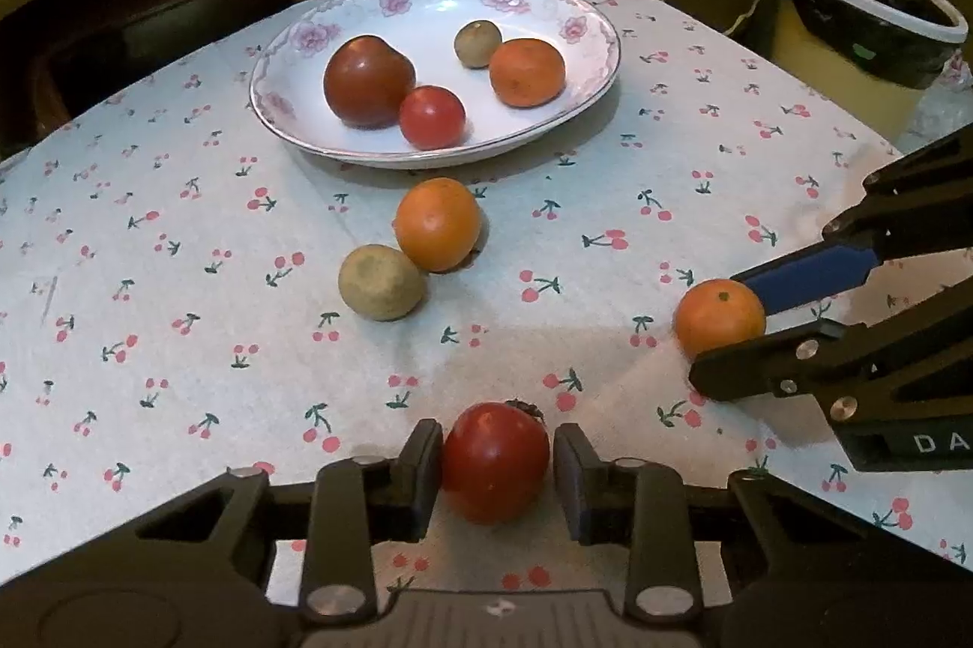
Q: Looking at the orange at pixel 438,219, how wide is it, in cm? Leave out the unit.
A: 3.1
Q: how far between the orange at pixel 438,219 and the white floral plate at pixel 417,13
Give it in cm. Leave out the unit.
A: 18.4
